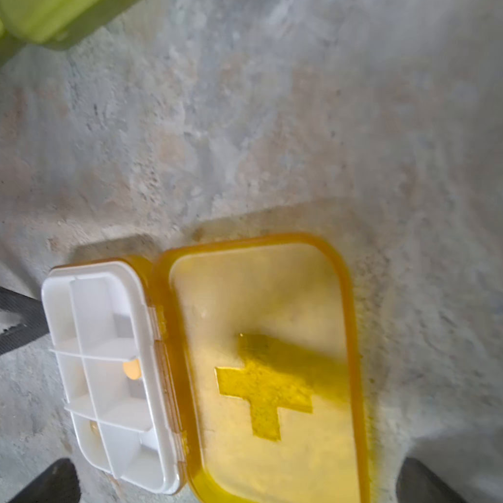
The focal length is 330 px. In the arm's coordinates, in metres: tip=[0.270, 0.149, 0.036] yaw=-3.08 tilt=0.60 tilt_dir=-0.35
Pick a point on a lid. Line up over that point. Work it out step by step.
Lid: pixel (273, 381)
Where the gripper would land: (275, 420)
Error right in the picture ≈ -0.001 m
Error up in the picture ≈ 0.014 m
Picture right, in the arm's axes = (cos(yaw), sin(yaw)) = (cos(-3.08), sin(-3.08)) = (-0.998, -0.062)
Picture up, in the arm's axes = (-sin(yaw), cos(yaw)) = (0.062, -0.998)
Move = error right × picture right + error up × picture up = -0.001 × (-0.998, -0.062) + 0.014 × (0.062, -0.998) = (0.002, -0.014) m
New position = tip + move = (0.270, 0.149) + (0.002, -0.014) = (0.272, 0.135) m
Distance to move = √(0.002² + (-0.014)²) = 0.014 m
Already lined up (within 0.02 m)? 0.014 < 0.02, so yes
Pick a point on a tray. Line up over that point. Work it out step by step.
Tray: pixel (108, 371)
Where the gripper would land: (275, 420)
Error right in the picture ≈ -0.079 m
Error up in the picture ≈ 0.001 m
Picture right, in the arm's axes = (cos(yaw), sin(yaw)) = (cos(-3.08), sin(-3.08)) = (-0.998, -0.062)
Picture up, in the arm's axes = (-sin(yaw), cos(yaw)) = (0.062, -0.998)
Move = error right × picture right + error up × picture up = -0.079 × (-0.998, -0.062) + 0.001 × (0.062, -0.998) = (0.079, 0.004) m
New position = tip + move = (0.270, 0.149) + (0.079, 0.004) = (0.349, 0.153) m
Distance to move = √(0.079² + 0.004²) = 0.079 m
Already lined up (within 0.02 m)? 0.079 ≥ 0.02, so no
